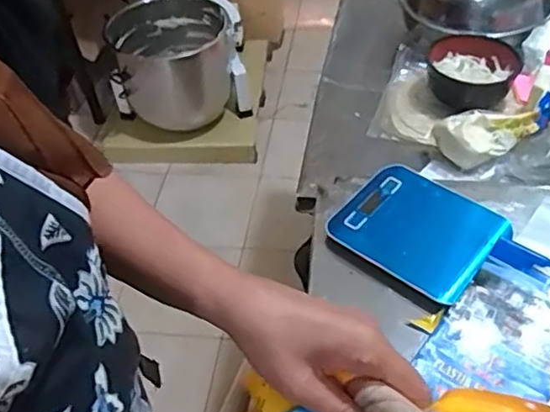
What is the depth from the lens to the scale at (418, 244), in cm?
70.1
